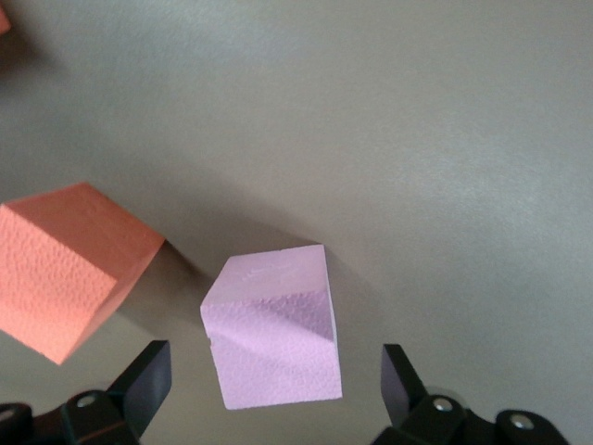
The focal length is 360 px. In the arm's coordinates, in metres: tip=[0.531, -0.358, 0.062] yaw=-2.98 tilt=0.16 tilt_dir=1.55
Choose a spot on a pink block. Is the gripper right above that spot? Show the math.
Pink block: at (274, 330)
Spot straight below the gripper: (278, 354)
Offset right in the image ≈ -0.001 m
Offset up in the image ≈ 0.012 m
Image right, in the arm's axes = (cos(yaw), sin(yaw)) = (cos(-2.98), sin(-2.98)) = (-0.987, -0.161)
Image up, in the arm's axes = (-sin(yaw), cos(yaw)) = (0.161, -0.987)
Move = offset right × image right + offset up × image up = -0.001 × (-0.987, -0.161) + 0.012 × (0.161, -0.987) = (0.003, -0.012) m
New position = tip + move = (0.531, -0.358) + (0.003, -0.012) = (0.534, -0.370) m
Length of the move = √(0.003² + (-0.012)²) = 0.012 m
Lined up (within 0.02 m)? 0.012 < 0.02, so yes
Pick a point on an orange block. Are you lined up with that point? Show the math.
Orange block: at (69, 264)
Spot straight below the gripper: (278, 354)
Offset right in the image ≈ -0.095 m
Offset up in the image ≈ 0.046 m
Image right, in the arm's axes = (cos(yaw), sin(yaw)) = (cos(-2.98), sin(-2.98)) = (-0.987, -0.161)
Image up, in the arm's axes = (-sin(yaw), cos(yaw)) = (0.161, -0.987)
Move = offset right × image right + offset up × image up = -0.095 × (-0.987, -0.161) + 0.046 × (0.161, -0.987) = (0.101, -0.030) m
New position = tip + move = (0.531, -0.358) + (0.101, -0.030) = (0.632, -0.388) m
Length of the move = √(0.101² + (-0.030)²) = 0.105 m
Lined up (within 0.02 m)? 0.105 ≥ 0.02, so no
